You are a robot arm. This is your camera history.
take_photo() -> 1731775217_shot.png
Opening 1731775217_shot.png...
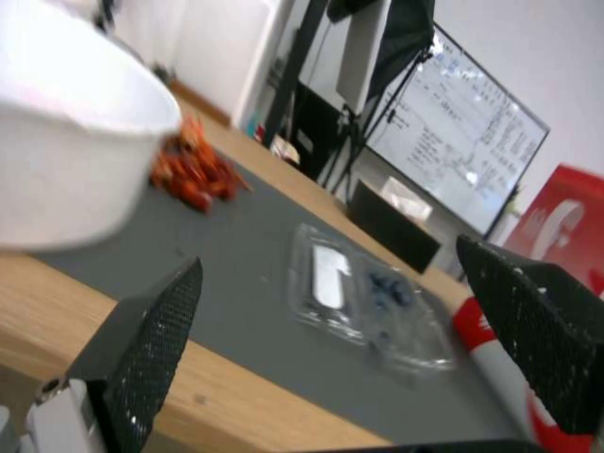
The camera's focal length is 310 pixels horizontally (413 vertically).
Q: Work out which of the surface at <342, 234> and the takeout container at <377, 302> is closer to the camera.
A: The takeout container at <377, 302> is closest.
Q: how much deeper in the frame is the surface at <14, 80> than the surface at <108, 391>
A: That's about 24.0 centimeters.
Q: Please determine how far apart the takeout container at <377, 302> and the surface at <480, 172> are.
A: 286.5 centimeters
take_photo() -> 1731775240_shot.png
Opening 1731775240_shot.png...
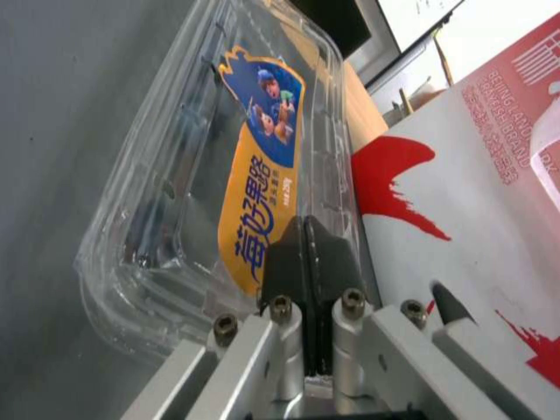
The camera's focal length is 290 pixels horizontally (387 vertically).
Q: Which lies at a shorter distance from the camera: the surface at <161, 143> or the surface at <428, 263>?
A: Closer: the surface at <161, 143>
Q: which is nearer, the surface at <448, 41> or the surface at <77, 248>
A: The surface at <77, 248>, by the look of it.
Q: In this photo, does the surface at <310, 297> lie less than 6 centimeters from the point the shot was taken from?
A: no
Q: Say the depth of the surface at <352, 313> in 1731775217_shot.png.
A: Around 39.7 centimeters.
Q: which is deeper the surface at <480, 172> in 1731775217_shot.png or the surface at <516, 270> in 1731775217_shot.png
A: I think the surface at <480, 172> in 1731775217_shot.png.
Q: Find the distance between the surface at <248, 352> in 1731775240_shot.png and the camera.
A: I'd estimate 7.9 centimeters.
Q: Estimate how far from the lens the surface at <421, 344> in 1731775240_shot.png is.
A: Its depth is about 7.6 centimeters.
